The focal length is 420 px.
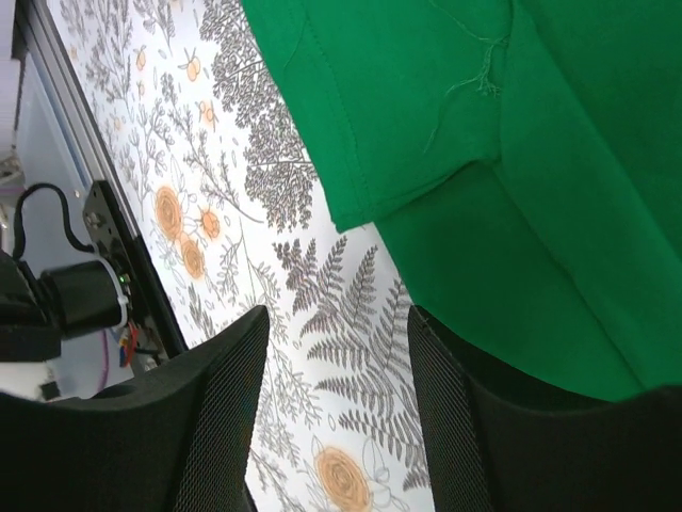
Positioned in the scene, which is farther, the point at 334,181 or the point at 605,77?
the point at 334,181

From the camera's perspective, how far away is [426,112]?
0.145m

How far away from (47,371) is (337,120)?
2.477 feet

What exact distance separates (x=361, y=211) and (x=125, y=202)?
270 millimetres

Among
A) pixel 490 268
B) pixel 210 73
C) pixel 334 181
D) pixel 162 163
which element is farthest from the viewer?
pixel 162 163

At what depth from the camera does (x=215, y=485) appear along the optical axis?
0.290 ft

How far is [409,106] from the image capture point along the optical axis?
0.149m

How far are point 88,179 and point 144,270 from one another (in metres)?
0.125

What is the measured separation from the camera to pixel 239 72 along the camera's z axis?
0.221m

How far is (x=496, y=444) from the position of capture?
6.4 centimetres

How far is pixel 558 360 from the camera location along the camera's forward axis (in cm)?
13.7

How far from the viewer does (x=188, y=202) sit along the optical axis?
28.4cm

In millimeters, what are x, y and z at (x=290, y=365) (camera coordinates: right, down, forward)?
(-30, 61, 244)

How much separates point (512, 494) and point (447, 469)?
0.033 metres

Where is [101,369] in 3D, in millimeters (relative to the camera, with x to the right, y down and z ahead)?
(-288, 131, 498)

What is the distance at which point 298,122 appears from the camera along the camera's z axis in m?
0.185

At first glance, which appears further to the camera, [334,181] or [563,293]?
[334,181]
